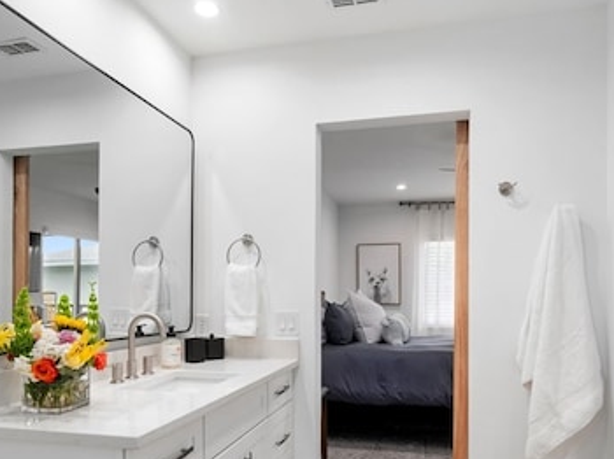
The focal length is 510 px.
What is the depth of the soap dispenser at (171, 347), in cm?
233.2
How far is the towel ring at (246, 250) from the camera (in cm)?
261.7
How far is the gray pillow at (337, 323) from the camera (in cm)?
450.0
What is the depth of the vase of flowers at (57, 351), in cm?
143.6
